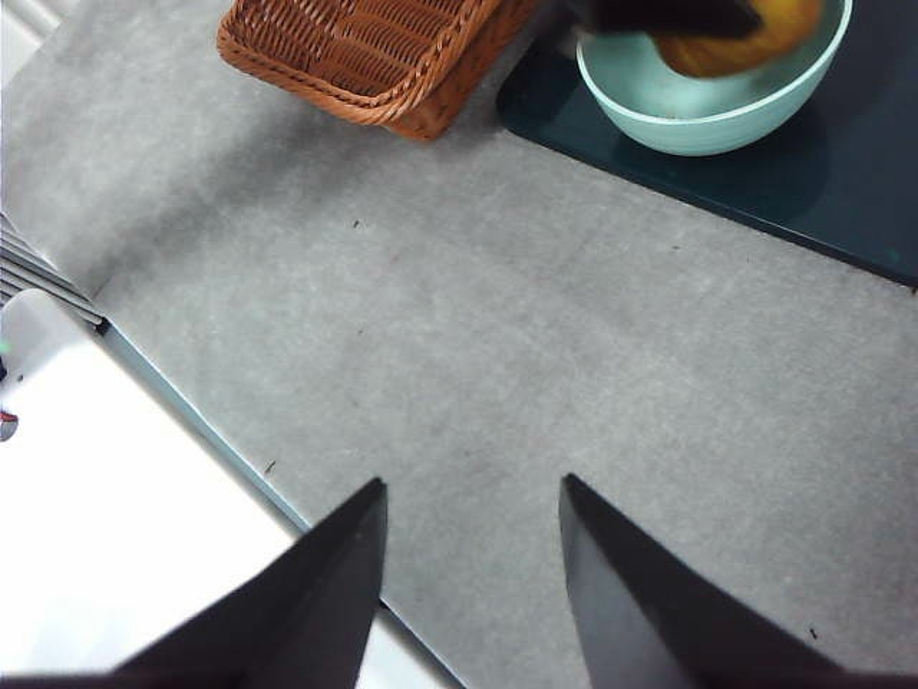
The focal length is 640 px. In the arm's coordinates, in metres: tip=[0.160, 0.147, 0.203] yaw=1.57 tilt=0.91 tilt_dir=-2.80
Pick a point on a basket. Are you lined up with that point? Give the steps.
Basket: at (366, 49)
Spot straight below the gripper: (638, 596)
Gap right in the picture ~ -0.143 m
Gap up in the picture ~ 0.360 m
Picture right, in the arm's axes = (cos(yaw), sin(yaw)) = (cos(1.57), sin(1.57)) = (0.001, 1.000)
Picture up, in the arm's axes = (-sin(yaw), cos(yaw)) = (-1.000, 0.001)
Move = gap right * picture right + gap up * picture up = -0.143 * (0.001, 1.000) + 0.360 * (-1.000, 0.001) = (-0.360, -0.143) m
Goal = tip + move = (0.160, 0.147) + (-0.360, -0.143) = (-0.200, 0.004) m
Distance to move = sqrt((-0.360)**2 + (-0.143)**2) = 0.387 m
Lined up (within 0.02 m)? 0.387 >= 0.02, so no
